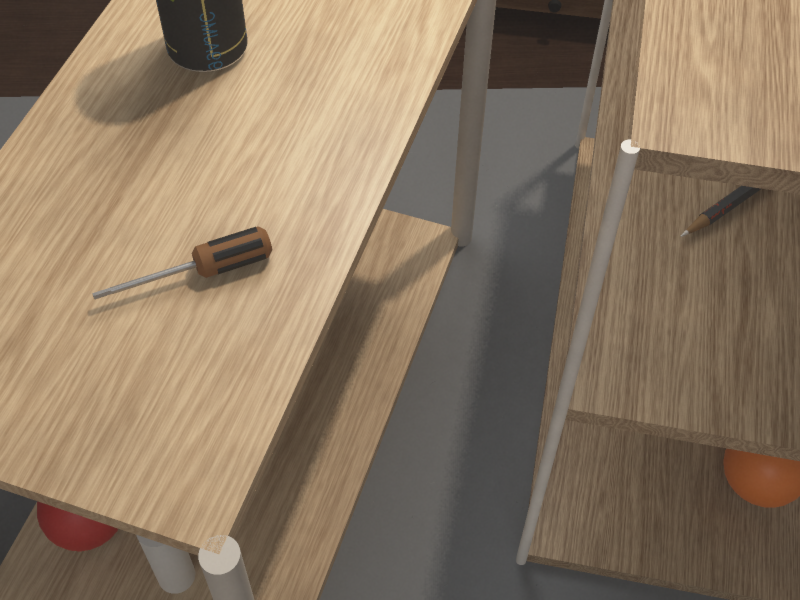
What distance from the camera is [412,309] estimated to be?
3.143ft

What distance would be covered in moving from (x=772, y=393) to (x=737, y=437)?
0.039 m

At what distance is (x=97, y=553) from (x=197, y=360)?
312 millimetres

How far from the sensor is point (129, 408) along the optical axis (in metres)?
0.570

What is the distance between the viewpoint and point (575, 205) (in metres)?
1.025

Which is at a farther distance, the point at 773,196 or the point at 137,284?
the point at 773,196

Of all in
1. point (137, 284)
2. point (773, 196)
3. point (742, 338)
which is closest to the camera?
point (137, 284)

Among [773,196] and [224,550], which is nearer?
[224,550]

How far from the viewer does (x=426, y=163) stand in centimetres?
107.1

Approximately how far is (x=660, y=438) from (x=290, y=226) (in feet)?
1.312

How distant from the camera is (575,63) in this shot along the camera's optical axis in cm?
238.2

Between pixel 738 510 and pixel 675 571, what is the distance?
75 millimetres

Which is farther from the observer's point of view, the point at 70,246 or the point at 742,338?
the point at 742,338

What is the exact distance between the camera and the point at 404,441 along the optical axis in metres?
0.898

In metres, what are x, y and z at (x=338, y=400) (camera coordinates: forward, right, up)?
(0.905, -0.051, -0.083)

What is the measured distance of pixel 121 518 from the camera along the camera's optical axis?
1.755 feet

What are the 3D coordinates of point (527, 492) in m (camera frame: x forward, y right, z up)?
(0.873, 0.101, -0.153)

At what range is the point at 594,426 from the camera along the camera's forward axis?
892mm

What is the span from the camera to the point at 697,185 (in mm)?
746

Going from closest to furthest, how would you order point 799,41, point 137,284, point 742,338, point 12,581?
1. point 799,41
2. point 137,284
3. point 742,338
4. point 12,581

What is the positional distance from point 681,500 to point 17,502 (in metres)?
0.520

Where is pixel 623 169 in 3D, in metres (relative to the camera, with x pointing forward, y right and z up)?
(0.469, 0.095, 0.056)

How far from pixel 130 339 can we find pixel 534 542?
38.2cm
